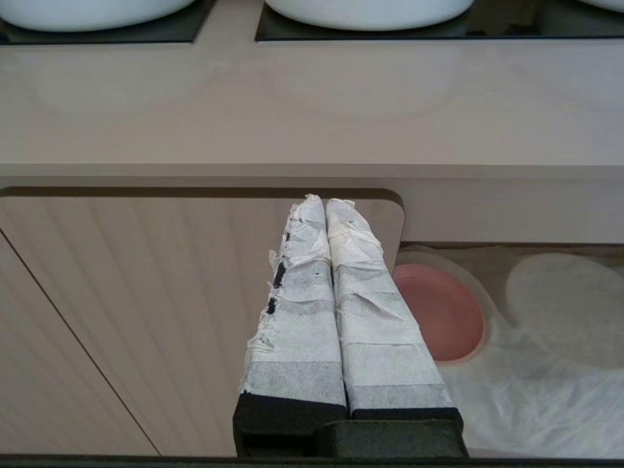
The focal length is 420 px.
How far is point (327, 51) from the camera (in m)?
0.512
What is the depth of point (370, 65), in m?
0.482
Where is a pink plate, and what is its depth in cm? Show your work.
Pixel: (440, 299)
Opposite edges: (422, 265), (469, 357)
Apparent size = √((469 - 422)² + (357 - 265)²) = 103 px
Physical size ≈ 17.7 cm
Depth = focal length × physical size / apparent size = 420 × 17.7 / 103 = 72.2 cm
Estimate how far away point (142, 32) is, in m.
0.570
